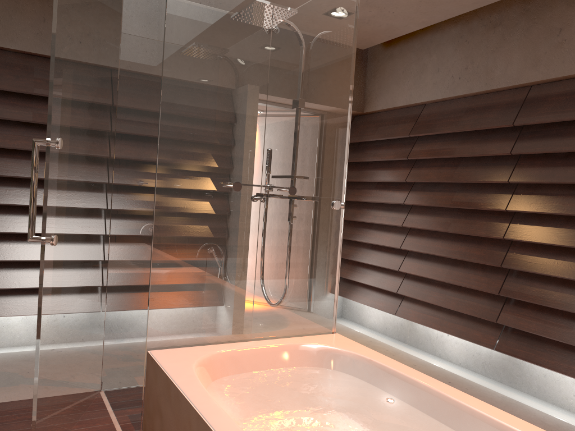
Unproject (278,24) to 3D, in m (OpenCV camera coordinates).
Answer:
(-0.04, -0.81, 2.13)

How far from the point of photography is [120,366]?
2.77 m

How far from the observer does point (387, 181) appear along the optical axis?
4.38m

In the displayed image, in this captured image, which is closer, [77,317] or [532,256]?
[77,317]

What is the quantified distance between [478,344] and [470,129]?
60.5 inches

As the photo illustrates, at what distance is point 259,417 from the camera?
160cm

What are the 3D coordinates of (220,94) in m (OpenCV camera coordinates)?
(-0.27, -0.49, 2.02)

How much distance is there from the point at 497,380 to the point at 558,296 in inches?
34.0

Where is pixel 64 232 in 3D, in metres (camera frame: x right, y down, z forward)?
(-0.90, 0.07, 2.01)

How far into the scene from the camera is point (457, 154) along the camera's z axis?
3.71m

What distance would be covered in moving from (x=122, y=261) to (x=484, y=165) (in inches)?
99.8

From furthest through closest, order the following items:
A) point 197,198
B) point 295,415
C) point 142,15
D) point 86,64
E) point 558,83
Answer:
point 558,83 → point 142,15 → point 86,64 → point 197,198 → point 295,415

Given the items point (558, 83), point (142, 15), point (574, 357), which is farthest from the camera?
point (558, 83)

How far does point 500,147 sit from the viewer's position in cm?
341

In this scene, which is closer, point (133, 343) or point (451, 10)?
point (133, 343)

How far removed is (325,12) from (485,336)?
2.45 m

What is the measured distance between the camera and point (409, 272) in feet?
13.4

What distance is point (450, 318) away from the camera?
3.77 m

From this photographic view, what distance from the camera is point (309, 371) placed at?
206cm

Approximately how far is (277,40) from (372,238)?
2727 mm

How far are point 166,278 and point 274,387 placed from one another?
0.59 meters

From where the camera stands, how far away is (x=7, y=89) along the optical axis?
329cm

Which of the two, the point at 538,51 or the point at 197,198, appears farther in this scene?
the point at 538,51
